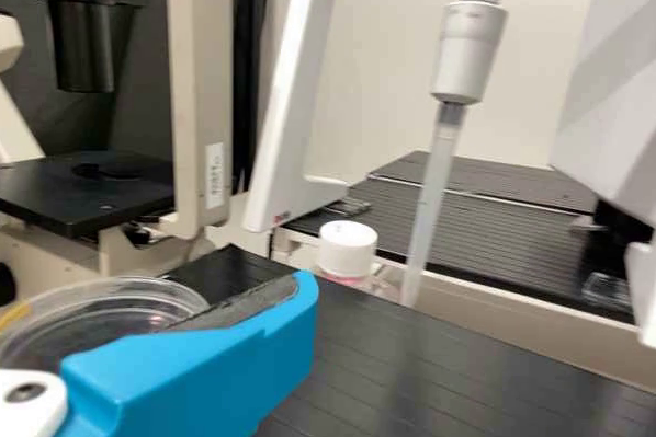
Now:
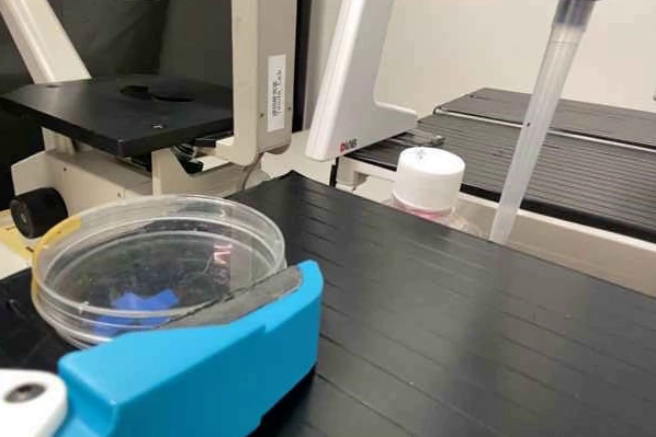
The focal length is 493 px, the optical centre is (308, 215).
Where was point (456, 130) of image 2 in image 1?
[386, 196]
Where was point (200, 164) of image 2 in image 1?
[147, 235]
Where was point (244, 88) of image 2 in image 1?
[184, 172]
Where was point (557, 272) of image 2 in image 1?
[449, 328]
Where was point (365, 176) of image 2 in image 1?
[299, 244]
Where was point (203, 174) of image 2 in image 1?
[149, 247]
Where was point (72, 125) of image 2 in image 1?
[23, 208]
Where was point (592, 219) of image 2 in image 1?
[487, 278]
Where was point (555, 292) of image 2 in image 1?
[444, 347]
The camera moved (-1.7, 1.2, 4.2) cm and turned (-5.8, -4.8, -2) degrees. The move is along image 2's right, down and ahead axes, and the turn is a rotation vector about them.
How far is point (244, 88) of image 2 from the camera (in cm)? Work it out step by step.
Match in image 1: (184, 172)
Lens distortion: small
With the camera's turn undone = (184, 172) rotated by (5.8, 4.8, 2) degrees = (228, 119)
Parallax in y = 119 - 88 = 31 px
Pixels from centre = 119 - 215 = -96 px
Depth = (focal length × move down - pixels from centre × move ahead) / parallax = (493 × 1.2 - (-96) × 4.2) / 31 = (591.6 - (-403.2)) / 31 = 994.8 / 31 = 32.1 cm
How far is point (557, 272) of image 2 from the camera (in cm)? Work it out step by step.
Match in image 1: (449, 328)
Lens distortion: small
With the camera's turn undone = (449, 328) rotated by (5.8, 4.8, 2) degrees = (489, 284)
Parallax in x = 489 - 557 = -68 px
Pixels from centre = 489 - 308 = 181 px
Depth = (focal length × move right - pixels from centre × move ahead) / parallax = (493 × (-1.7) - 181 × 4.2) / (-68) = (-838.1 - 760.2) / (-68) = -1598.3 / (-68) = 23.5 cm
